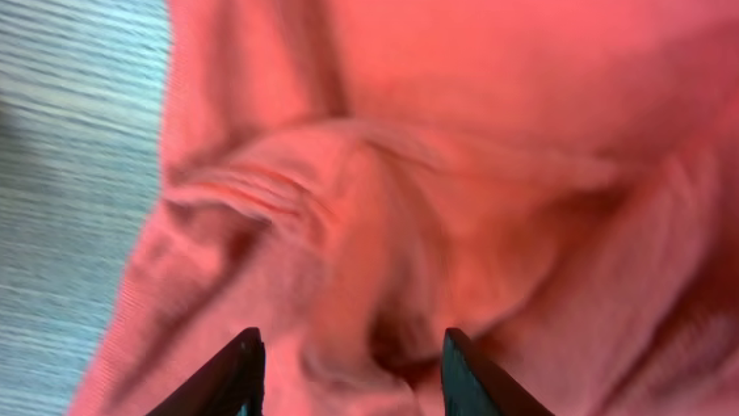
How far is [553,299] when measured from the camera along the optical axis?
0.418 feet

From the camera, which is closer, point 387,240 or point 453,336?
point 453,336

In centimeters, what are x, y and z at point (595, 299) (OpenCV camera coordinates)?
(6.6, 2.7, 12.6)

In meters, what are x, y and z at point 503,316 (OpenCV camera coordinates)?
(0.040, 0.033, 0.129)

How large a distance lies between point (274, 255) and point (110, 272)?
0.181ft

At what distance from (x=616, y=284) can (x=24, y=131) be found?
0.605 feet

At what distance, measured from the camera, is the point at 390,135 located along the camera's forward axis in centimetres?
12.4

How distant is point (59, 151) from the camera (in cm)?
12.7

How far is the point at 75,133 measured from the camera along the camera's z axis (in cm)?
12.6

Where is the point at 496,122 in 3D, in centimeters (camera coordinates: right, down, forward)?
(3.7, -2.5, 12.5)

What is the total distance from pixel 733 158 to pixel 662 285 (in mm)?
41

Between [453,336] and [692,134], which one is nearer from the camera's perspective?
[453,336]

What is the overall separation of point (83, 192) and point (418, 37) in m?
0.112

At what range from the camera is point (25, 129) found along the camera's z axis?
4.99 inches

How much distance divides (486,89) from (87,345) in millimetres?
148

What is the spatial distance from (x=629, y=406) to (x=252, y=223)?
12.5cm

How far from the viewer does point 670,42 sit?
0.121 metres

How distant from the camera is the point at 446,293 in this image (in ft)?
0.423

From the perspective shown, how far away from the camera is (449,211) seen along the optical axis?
5.06 inches

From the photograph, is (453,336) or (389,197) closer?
(453,336)

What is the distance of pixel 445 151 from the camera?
12.6cm
